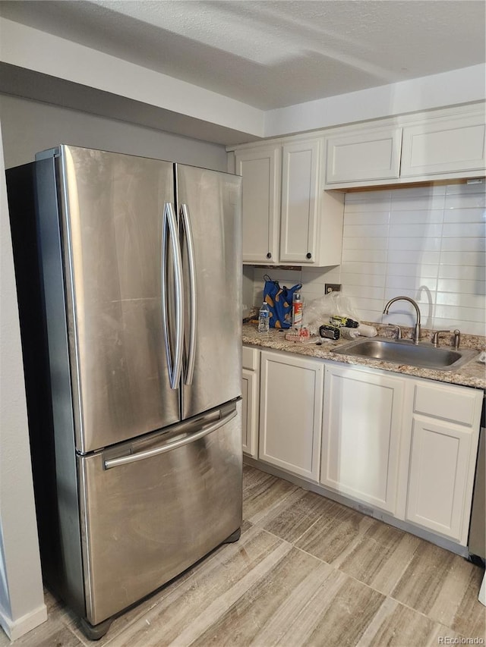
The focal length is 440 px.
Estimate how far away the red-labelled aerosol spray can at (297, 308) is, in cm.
288.5
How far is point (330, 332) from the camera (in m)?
2.70
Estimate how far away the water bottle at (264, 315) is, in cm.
291.8
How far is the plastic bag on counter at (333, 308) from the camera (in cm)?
292.2
